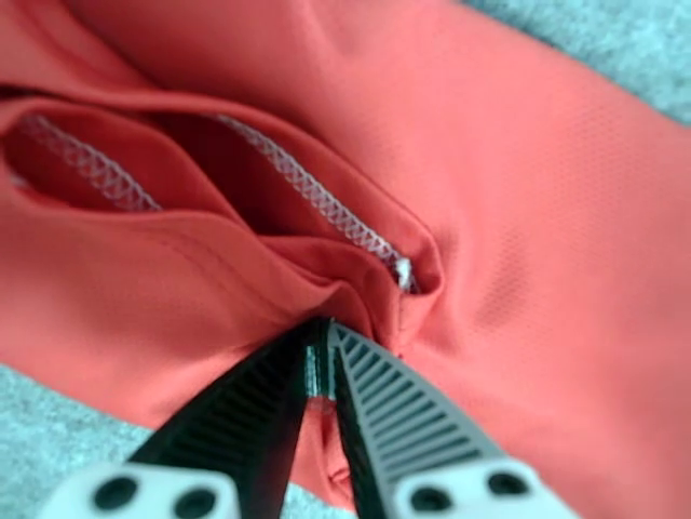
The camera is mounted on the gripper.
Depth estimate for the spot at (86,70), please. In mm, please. 102 mm.
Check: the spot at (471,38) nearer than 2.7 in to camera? No.
